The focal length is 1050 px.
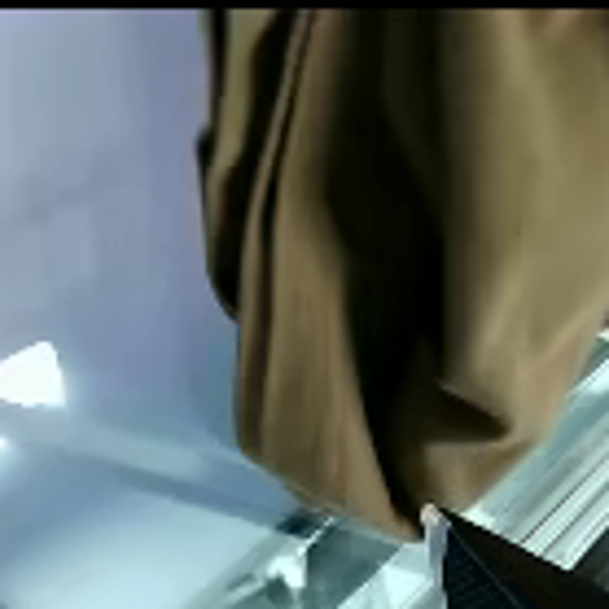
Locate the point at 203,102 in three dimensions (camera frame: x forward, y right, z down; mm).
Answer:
(223, -21, -42)

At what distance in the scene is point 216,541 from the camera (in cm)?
29.9

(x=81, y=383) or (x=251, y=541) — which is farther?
(x=251, y=541)

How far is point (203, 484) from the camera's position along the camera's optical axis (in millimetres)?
281

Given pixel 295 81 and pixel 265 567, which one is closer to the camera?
pixel 295 81

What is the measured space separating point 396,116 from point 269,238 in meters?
0.046

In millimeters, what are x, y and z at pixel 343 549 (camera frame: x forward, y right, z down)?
(364, 14, 85)

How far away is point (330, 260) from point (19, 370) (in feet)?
0.311

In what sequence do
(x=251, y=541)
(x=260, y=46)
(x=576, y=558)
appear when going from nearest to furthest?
(x=260, y=46)
(x=251, y=541)
(x=576, y=558)

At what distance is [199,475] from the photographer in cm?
27.8

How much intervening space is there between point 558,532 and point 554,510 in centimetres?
1.3

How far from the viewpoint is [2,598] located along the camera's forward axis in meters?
0.237

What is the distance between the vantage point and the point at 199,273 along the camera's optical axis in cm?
24.4

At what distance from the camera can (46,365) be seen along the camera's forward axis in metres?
0.218

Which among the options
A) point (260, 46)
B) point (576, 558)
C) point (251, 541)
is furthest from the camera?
point (576, 558)

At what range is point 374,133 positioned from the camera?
10.62 inches

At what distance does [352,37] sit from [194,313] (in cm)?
7.3

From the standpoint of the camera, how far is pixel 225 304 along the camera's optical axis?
25.6 centimetres

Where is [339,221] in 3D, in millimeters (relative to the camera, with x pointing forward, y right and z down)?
(273, 9, -21)

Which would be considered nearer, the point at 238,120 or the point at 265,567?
the point at 238,120

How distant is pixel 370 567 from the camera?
0.385 metres

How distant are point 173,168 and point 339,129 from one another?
52mm

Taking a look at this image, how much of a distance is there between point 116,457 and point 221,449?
0.130 feet
